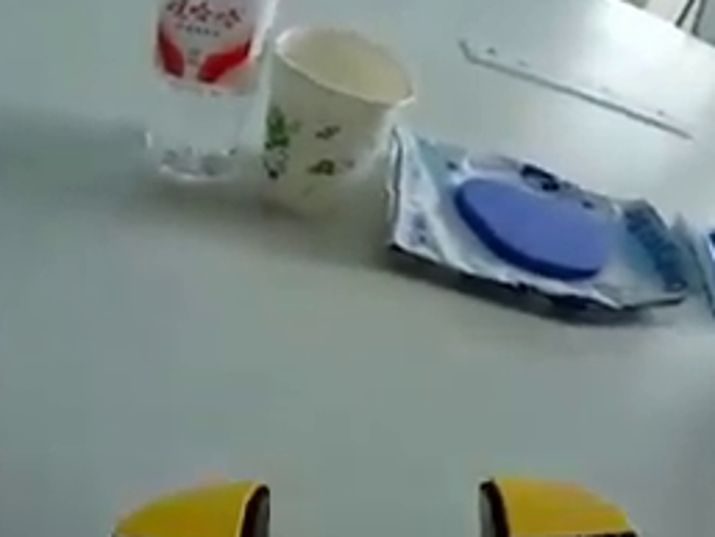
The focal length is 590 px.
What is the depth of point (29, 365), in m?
0.195
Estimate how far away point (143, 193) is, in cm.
28.1
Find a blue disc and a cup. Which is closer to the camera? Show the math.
Blue disc: pixel (541, 232), depth ≈ 34.2 cm
Cup: pixel (338, 95), depth ≈ 25.3 cm
Depths: 25.3 < 34.2
Closer: cup
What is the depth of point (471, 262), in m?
0.309
